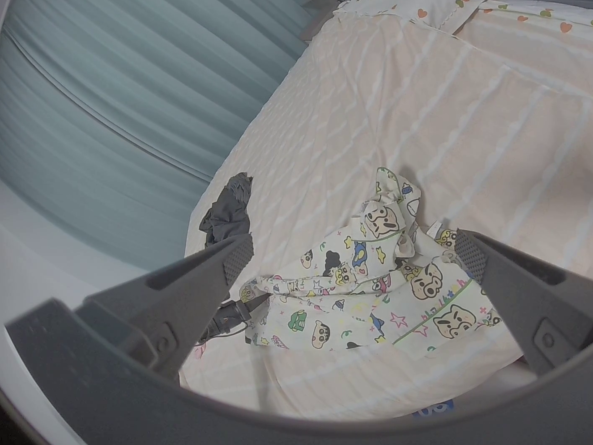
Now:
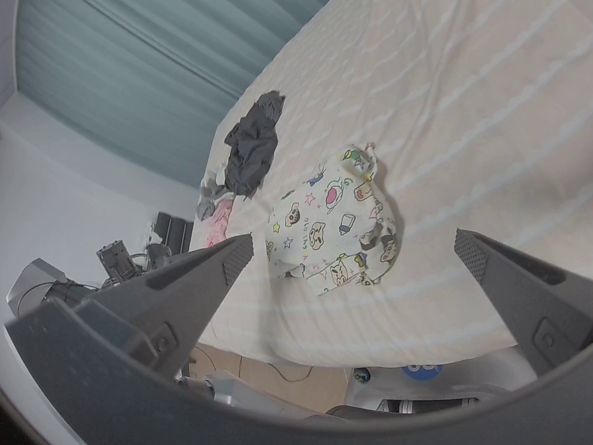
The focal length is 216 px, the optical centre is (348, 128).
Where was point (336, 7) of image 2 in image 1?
[290, 85]
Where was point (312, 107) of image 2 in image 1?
[278, 185]
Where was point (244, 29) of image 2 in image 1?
[207, 113]
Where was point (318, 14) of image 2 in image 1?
[275, 94]
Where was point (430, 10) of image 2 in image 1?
[363, 82]
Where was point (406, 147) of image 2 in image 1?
[361, 209]
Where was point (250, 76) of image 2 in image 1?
[218, 159]
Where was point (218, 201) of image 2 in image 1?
hidden
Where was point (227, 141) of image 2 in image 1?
[201, 227]
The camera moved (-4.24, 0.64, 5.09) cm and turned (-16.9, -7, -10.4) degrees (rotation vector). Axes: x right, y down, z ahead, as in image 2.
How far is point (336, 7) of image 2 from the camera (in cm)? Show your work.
Same point in image 1: (290, 85)
Lens distortion: too large to triangulate
Depth ≈ 98.7 cm
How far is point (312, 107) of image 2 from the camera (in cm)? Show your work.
Same point in image 1: (278, 185)
Lens distortion: small
Without the rotation = (278, 185) rotated by (16.9, 7, 10.4) degrees = (305, 109)
Shift in x = 305 − 312 = -7 px, too small to triangulate
Depth ≈ 65.8 cm
